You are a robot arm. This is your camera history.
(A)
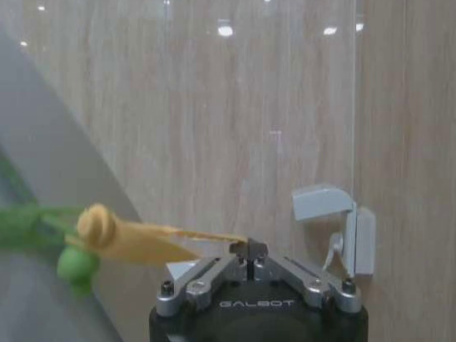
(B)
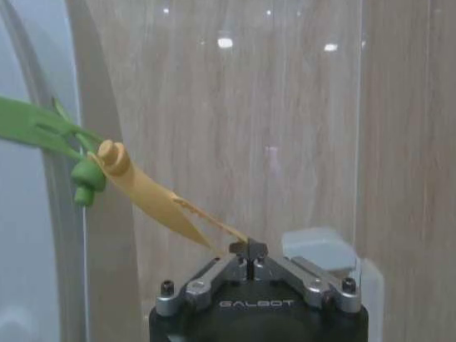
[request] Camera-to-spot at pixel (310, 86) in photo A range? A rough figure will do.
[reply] 54 centimetres.
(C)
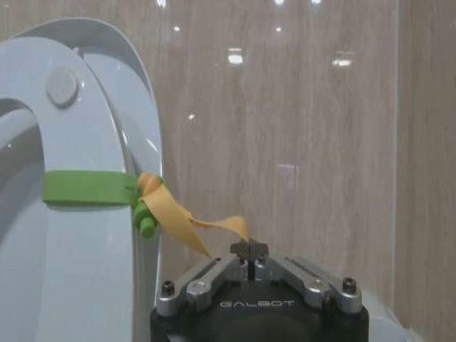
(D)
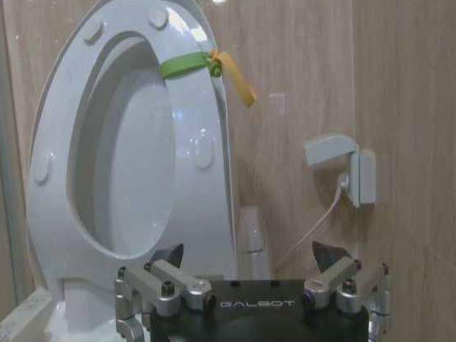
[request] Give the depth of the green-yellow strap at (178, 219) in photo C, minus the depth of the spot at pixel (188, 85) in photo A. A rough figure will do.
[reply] -38 centimetres.
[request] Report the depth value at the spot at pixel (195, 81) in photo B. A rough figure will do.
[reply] 69 centimetres.
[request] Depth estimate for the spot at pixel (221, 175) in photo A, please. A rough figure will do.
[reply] 58 centimetres.
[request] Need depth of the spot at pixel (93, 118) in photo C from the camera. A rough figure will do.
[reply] 24 centimetres.
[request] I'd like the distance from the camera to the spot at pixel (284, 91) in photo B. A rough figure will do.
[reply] 65 centimetres.
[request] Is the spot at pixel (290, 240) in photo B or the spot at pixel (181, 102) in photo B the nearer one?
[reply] The spot at pixel (290, 240) in photo B.
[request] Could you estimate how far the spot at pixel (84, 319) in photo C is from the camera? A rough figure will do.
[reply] 20 centimetres.
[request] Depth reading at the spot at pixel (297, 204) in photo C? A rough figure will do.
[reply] 54 centimetres.
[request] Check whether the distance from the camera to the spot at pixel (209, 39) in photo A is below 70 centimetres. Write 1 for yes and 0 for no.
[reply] 1
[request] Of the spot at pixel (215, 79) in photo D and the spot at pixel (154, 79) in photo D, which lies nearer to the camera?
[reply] The spot at pixel (215, 79) in photo D.
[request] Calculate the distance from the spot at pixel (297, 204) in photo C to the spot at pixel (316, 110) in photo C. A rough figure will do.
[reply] 15 centimetres.
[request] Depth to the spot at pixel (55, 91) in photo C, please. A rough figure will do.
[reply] 26 centimetres.
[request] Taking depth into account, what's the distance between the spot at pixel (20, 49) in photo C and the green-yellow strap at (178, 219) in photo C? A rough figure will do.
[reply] 25 centimetres.
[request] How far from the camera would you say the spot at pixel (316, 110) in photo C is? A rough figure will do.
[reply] 54 centimetres.
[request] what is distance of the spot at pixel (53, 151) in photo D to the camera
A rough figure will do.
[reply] 48 centimetres.
